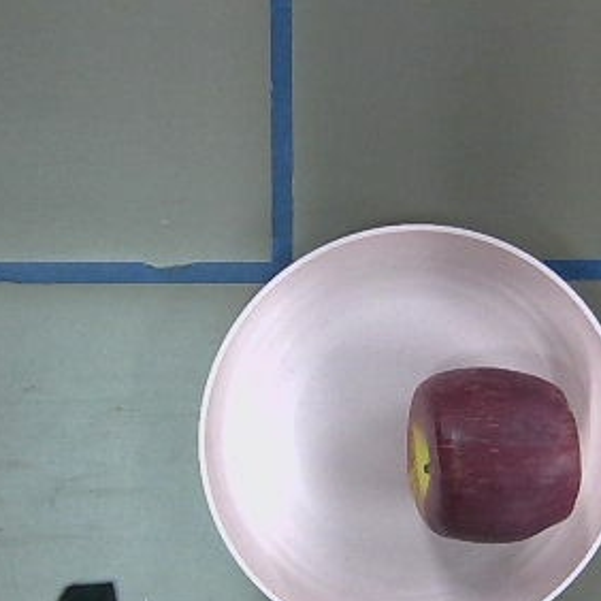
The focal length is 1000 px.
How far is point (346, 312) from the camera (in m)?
0.459
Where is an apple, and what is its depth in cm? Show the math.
Location: (491, 429)
Endpoints: (494, 367), (494, 542)
Span in pixels = 542 - 367 = 175 px
Physical span: about 7.2 cm
Depth = focal length * physical span / span in pixels = 1000 * 7.2 / 175 = 41.1 cm
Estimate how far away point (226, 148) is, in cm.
45.4
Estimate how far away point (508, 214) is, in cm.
46.2
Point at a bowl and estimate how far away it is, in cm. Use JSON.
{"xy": [320, 365], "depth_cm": 46.3}
